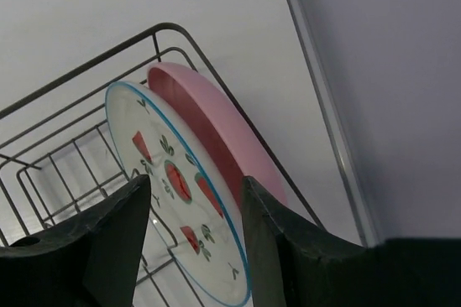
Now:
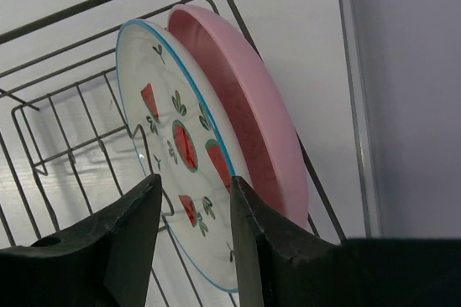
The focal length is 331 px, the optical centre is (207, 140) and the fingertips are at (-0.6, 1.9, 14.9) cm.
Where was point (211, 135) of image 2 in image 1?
[196, 169]
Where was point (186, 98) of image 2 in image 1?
[171, 140]
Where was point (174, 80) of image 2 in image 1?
[158, 126]
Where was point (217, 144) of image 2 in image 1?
[203, 177]
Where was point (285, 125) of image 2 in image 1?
[258, 151]
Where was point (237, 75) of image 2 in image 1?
[207, 115]
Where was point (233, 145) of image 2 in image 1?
[216, 176]
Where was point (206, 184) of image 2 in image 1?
[202, 212]
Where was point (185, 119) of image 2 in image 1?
[174, 158]
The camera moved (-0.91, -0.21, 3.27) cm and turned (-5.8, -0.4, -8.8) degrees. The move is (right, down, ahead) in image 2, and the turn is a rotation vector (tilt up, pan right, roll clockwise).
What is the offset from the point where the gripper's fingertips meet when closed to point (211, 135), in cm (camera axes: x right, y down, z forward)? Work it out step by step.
Same point in image 1: (196, 169)
Lens distortion: small
With the camera's turn undone = (196, 169) rotated by (5.8, 0.4, 8.8) degrees = (197, 134)
Disparity in x = 197 - 211 = -14 px
Pixels from centre = 197 - 207 = -10 px
Depth = (focal length × move right - pixels from centre × move ahead) / disparity = (331 × (-0.91) - (-10) × 3.27) / (-14) = (-301.21 - (-32.7)) / (-14) = -268.51 / (-14) = 19.2 cm
Right of the camera = (x - centre x) × depth / focal length = (211 - 207) × 19.2 / 331 = 0.2 cm
Down from the camera = (y - centre y) × depth / focal length = (135 - 140) × 19.2 / 331 = -0.3 cm
From the fingertips = (right, down, depth) - fingertips = (0.2, -0.3, 19.2) - (-0.6, 1.9, 14.9) = (0.8, -2.2, 4.3) cm
Between the fingers? no
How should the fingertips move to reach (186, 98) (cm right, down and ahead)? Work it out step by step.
Same point in image 1: (171, 140)
Lens distortion: small
With the camera's turn undone = (171, 140) rotated by (5.8, 0.4, 8.8) degrees = (176, 101)
Disparity in x = 176 - 186 = -10 px
Pixels from centre = 176 - 207 = -31 px
Depth = (focal length × move right - pixels from centre × move ahead) / disparity = (331 × (-0.91) - (-31) × 3.27) / (-10) = (-301.21 - (-101.37)) / (-10) = -199.84 / (-10) = 20.0 cm
Right of the camera = (x - centre x) × depth / focal length = (186 - 207) × 20.0 / 331 = -1.3 cm
Down from the camera = (y - centre y) × depth / focal length = (98 - 140) × 20.0 / 331 = -2.5 cm
From the fingertips = (right, down, depth) - fingertips = (-1.3, -2.5, 20.0) - (-0.6, 1.9, 14.9) = (-0.7, -4.4, 5.1) cm
Between the fingers? no
